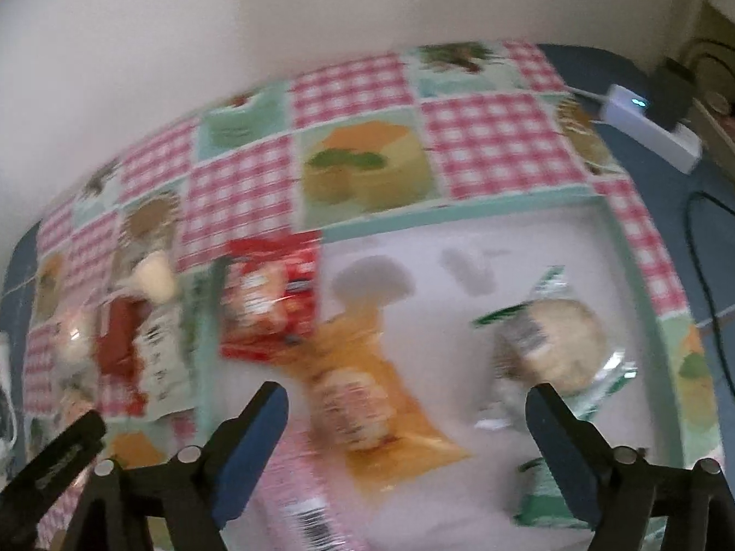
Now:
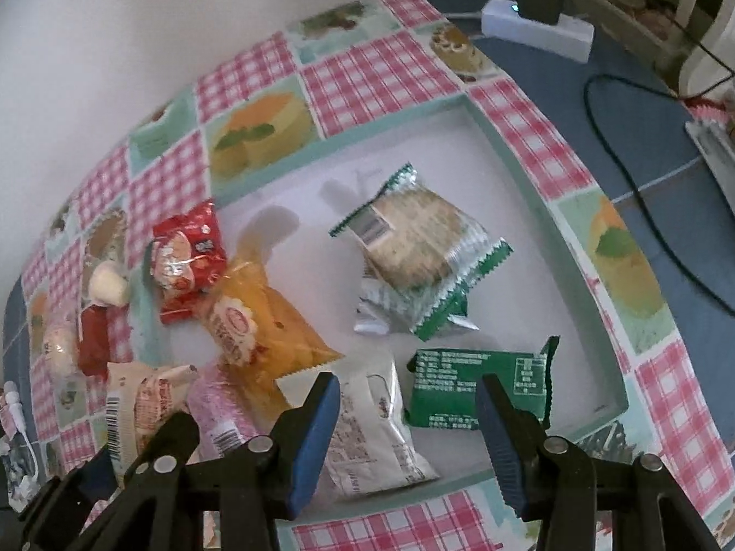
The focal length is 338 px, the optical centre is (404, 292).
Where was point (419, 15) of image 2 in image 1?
[544, 80]
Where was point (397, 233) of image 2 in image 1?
[556, 347]
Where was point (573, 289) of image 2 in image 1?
[661, 408]
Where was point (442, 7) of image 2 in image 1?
[564, 77]
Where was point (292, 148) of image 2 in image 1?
[408, 194]
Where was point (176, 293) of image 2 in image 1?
[253, 332]
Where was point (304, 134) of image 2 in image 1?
[421, 182]
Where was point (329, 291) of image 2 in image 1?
[443, 372]
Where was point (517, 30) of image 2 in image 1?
[632, 124]
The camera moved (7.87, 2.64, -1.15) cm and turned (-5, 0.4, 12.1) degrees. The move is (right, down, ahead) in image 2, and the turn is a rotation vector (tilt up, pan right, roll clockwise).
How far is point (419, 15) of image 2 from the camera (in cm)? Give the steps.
In image 1: (544, 80)
Lens distortion: too large to triangulate
Depth by eye ≈ 28.1 cm
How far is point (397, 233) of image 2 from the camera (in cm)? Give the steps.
In image 1: (556, 347)
Lens distortion: too large to triangulate
Depth by eye ≈ 16.5 cm
